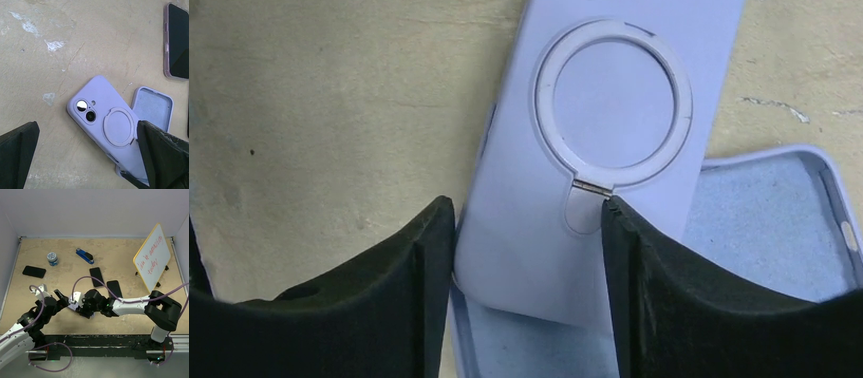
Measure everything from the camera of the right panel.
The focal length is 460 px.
In the photo, the empty case at (764, 223) is found to the right of the gripper.
